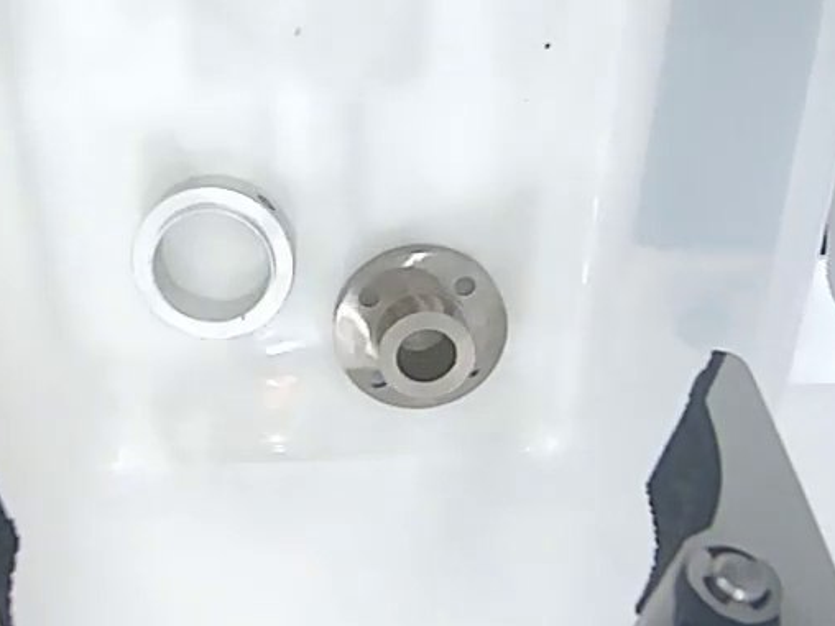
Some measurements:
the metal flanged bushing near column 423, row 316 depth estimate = 0.236m
